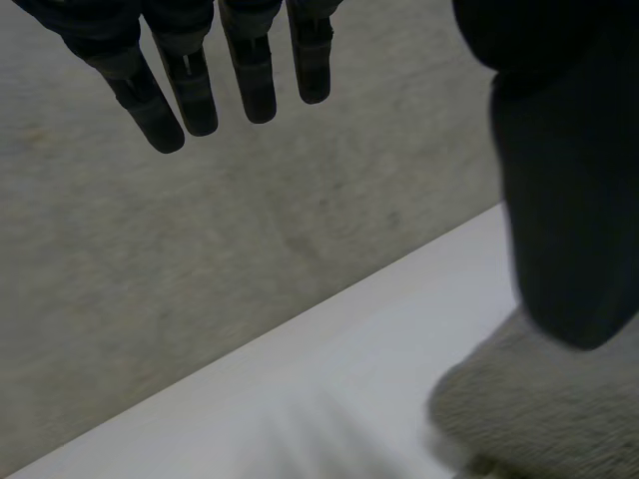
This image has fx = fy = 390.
Please report the distance between the lens and the spot at pixel [147, 431].
Answer:
46.4 cm.
Find the distance between the spot at pixel [297, 337] and the camera.
Answer:
55.2 cm.
From where this photo was taken, how far away is the spot at pixel [51, 299]?
Answer:
54.1 cm.
which of the spot at pixel [206, 267] and the spot at pixel [198, 426] does the camera see from farther away
Answer:
The spot at pixel [206, 267].
How far apart, point to point, are the spot at pixel [51, 299] and the spot at pixel [198, 426]?
Answer:
29.5 cm.
Work out how far the spot at pixel [144, 401] is from the spot at pixel [251, 346].
Answer:
17.2 cm.
